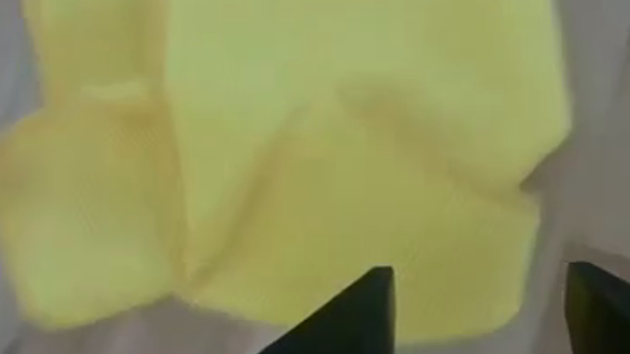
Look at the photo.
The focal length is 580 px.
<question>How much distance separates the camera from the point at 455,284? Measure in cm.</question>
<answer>The point at 455,284 lies at roughly 16.9cm from the camera.</answer>
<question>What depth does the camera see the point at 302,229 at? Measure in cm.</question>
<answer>From the viewpoint of this photo, the point at 302,229 is 17.5cm away.</answer>
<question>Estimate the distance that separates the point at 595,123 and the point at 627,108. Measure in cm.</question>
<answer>The Euclidean distance from the point at 595,123 to the point at 627,108 measures 1.1cm.</answer>
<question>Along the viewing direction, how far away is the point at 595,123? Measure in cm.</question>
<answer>The camera sees the point at 595,123 at a depth of 17.1cm.</answer>
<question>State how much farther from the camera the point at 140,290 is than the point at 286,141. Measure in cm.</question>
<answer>The point at 140,290 is more remote from the camera than the point at 286,141 by 2.7cm.</answer>
